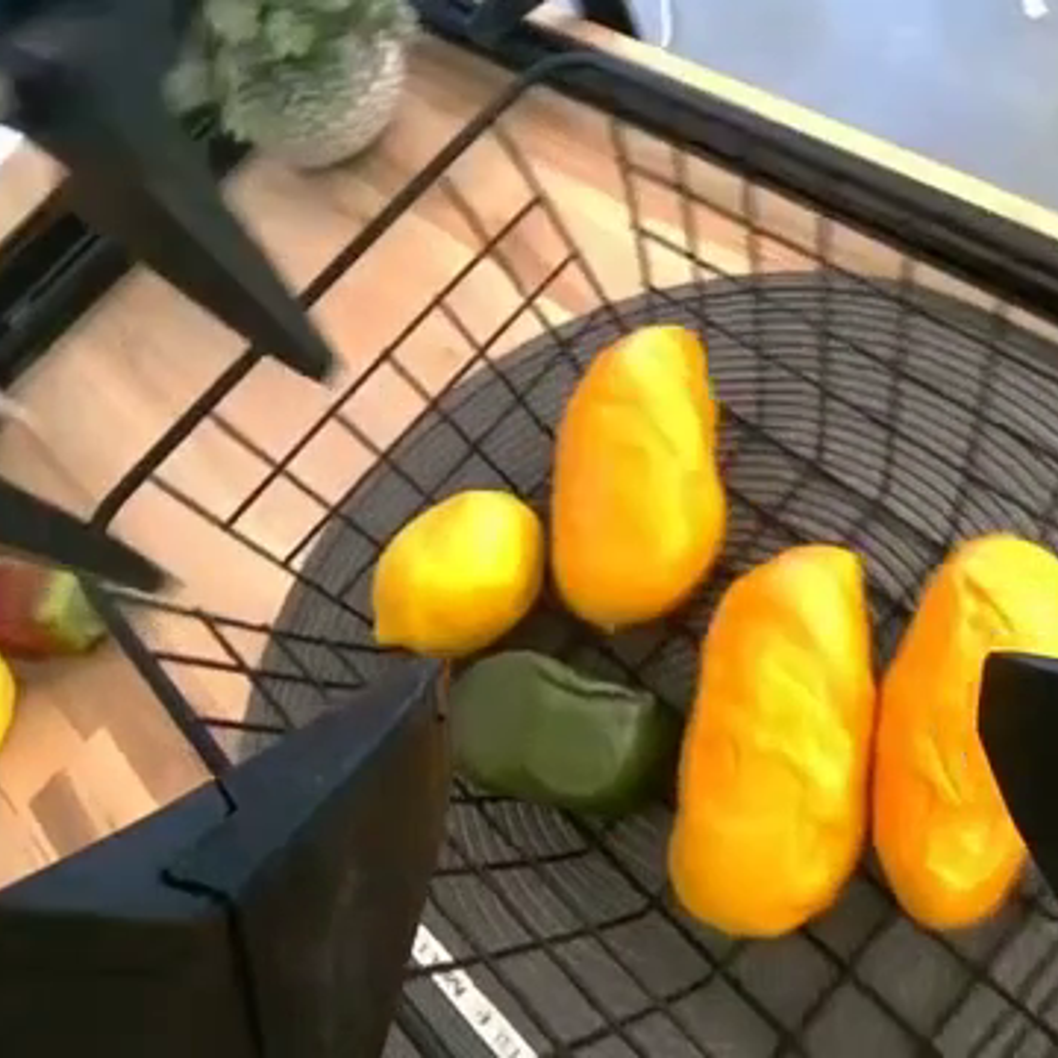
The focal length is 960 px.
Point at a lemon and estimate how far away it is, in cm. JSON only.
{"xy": [459, 568], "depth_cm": 33.3}
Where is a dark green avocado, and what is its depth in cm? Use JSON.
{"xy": [553, 730], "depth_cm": 29.7}
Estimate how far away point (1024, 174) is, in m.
1.388
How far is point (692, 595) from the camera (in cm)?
35.1
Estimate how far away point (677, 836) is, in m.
0.279
